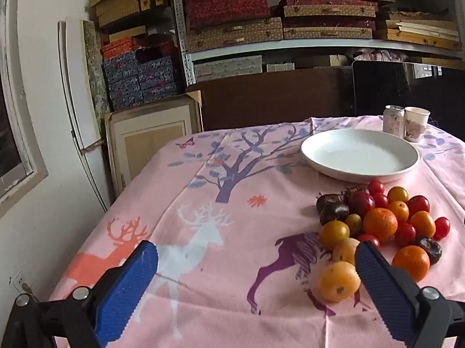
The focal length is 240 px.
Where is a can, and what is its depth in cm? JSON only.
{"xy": [394, 113], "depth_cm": 52.9}
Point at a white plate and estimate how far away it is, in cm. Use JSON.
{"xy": [360, 156], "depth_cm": 50.1}
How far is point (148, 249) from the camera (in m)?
0.10
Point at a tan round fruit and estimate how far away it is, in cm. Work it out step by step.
Pixel: (333, 231)
Edges: (320, 244), (345, 223)
Apparent span = √((345 - 320)² + (244 - 223)²) = 33 px
Real span ≈ 3.9 cm
Distance from the camera = focal length · real span / apparent span = 240 · 3.9 / 33 = 28.4 cm
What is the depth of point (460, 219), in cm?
26.8
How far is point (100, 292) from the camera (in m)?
0.06
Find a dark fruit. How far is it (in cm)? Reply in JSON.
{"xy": [433, 249], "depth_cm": 22.0}
